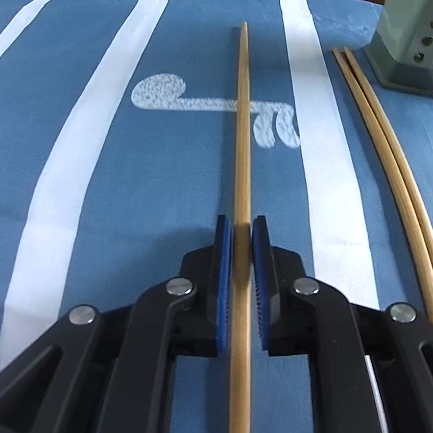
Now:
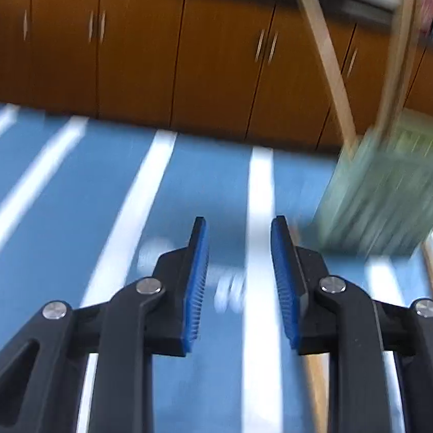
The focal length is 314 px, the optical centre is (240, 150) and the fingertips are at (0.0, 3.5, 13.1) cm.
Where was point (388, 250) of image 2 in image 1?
out of view
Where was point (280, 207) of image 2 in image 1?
[324, 36]
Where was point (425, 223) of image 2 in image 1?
out of view
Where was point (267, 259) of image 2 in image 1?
[324, 83]
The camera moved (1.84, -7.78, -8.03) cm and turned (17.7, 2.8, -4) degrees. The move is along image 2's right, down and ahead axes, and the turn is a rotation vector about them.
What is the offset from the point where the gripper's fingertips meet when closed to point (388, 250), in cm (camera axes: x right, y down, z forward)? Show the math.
In image 1: out of view, so can't triangulate
Estimated depth ≈ 29.3 cm
Right of the camera ≈ 15.6 cm
Down from the camera ≈ 10.6 cm
Offset = (right, down, depth) − fingertips = (15.6, 10.6, 29.3) − (0.0, 3.5, 13.1) = (15.6, 7.1, 16.2) cm
Would closing now pinch that exact spot? no
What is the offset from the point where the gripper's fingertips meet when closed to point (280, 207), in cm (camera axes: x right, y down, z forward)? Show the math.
In image 1: (324, 36)
Lens distortion: too large to triangulate
Estimated depth ≈ 34.6 cm
Right of the camera = (x − centre x) × depth / focal length = (280 − 240) × 34.6 / 314 = 4.4 cm
Down from the camera = (y − centre y) × depth / focal length = (207 − 150) × 34.6 / 314 = 6.3 cm
Offset = (right, down, depth) − fingertips = (4.4, 6.3, 34.6) − (0.0, 3.5, 13.1) = (4.4, 2.8, 21.5) cm
Would closing now pinch that exact spot? no
